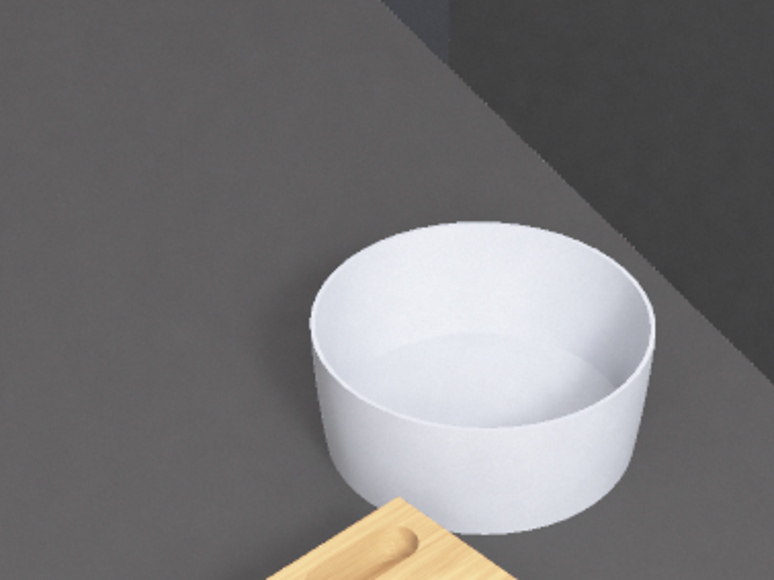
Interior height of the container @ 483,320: 4.7 centimetres
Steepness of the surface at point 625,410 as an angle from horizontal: 86°
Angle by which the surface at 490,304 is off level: 83°
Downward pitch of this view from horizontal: 36°
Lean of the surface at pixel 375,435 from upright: 4°
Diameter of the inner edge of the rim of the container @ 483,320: 11.6 centimetres
